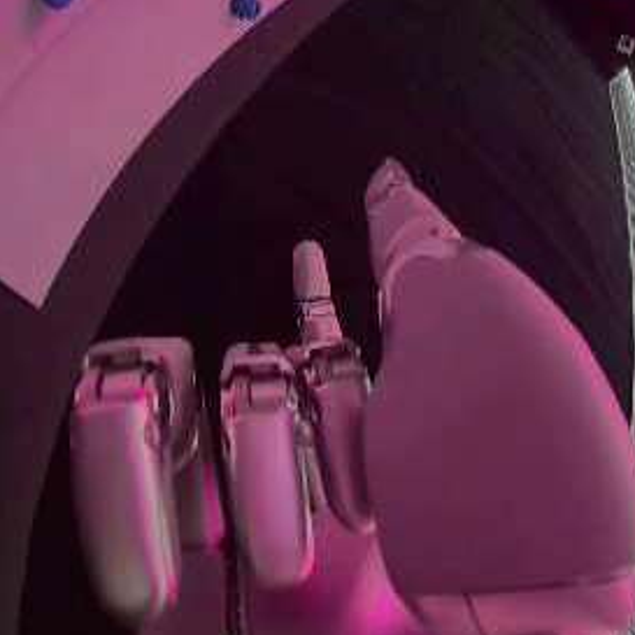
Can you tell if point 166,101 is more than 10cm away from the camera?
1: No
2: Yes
2
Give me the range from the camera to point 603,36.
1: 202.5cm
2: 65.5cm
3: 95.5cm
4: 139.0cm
4
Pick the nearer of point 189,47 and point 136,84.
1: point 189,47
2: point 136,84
2
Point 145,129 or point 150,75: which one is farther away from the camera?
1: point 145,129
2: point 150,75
1
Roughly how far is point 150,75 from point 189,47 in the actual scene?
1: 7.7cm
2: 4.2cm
2
